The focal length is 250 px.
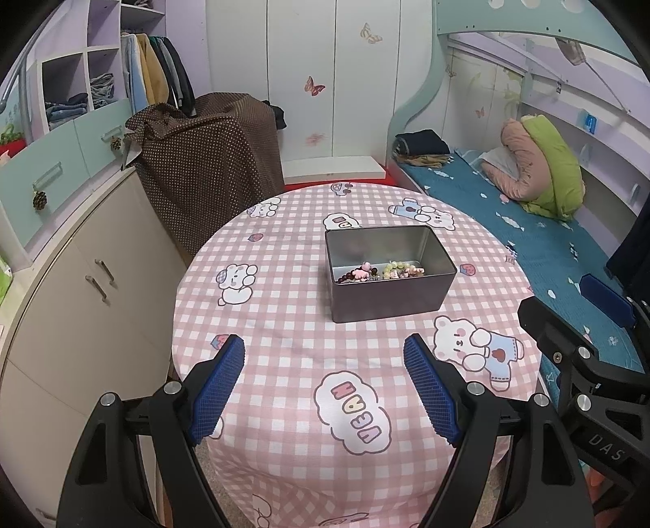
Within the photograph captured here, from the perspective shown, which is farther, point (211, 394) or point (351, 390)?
point (351, 390)

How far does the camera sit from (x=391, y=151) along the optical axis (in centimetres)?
151.3

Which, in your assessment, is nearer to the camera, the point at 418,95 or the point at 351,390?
the point at 351,390

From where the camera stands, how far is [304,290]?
333 millimetres

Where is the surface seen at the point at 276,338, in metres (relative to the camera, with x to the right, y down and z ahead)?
(-0.059, 0.077, 0.281)

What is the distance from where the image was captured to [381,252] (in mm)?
340

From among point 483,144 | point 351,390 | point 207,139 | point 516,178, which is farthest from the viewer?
point 483,144

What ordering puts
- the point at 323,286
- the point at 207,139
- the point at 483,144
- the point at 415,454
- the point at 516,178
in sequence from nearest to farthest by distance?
the point at 415,454 → the point at 323,286 → the point at 207,139 → the point at 516,178 → the point at 483,144

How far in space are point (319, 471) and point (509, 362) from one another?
25.1 centimetres

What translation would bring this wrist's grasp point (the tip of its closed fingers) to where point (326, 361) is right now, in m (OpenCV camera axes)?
(-0.001, 0.061, 0.129)

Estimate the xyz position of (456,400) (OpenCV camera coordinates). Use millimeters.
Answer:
(41, 41, 65)

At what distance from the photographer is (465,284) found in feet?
1.094

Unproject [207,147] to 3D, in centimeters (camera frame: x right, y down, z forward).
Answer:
(-42.0, -44.0, 73.3)

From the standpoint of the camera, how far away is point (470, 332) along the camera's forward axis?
0.907 ft

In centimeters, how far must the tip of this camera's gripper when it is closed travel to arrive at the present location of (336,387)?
13.5

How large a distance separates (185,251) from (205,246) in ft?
2.686

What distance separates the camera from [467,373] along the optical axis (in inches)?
9.22

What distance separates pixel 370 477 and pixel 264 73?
1712mm

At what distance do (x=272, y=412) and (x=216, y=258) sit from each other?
266mm

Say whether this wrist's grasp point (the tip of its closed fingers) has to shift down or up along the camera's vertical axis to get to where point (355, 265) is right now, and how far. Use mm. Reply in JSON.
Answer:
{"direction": "up", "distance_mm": 44}

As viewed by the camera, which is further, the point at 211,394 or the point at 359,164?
the point at 359,164

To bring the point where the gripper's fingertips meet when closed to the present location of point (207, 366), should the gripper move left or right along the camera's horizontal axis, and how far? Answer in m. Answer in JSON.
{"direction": "left", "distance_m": 0.045}

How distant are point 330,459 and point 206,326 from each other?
0.216 metres

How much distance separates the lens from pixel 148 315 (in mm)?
773

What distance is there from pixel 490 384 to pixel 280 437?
0.234 metres

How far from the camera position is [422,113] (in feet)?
4.483

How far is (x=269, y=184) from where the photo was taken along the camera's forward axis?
3.360 ft
